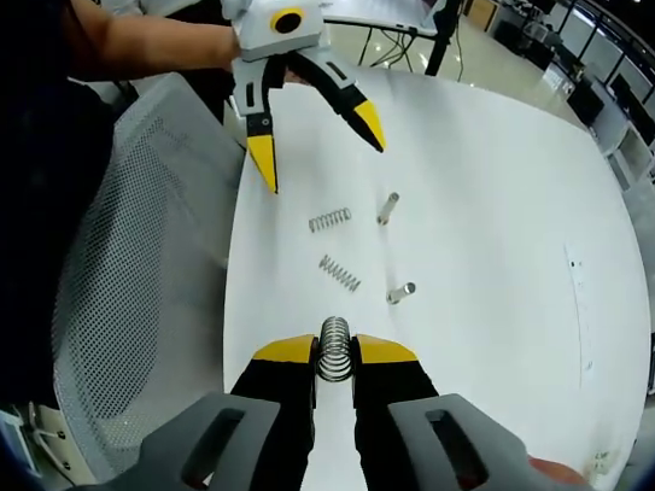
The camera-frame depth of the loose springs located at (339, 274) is 12 in.
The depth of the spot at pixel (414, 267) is 12 in.
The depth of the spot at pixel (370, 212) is 13 in.
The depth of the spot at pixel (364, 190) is 13 in.
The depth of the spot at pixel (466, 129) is 16 in.
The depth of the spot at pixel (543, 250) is 13 in.
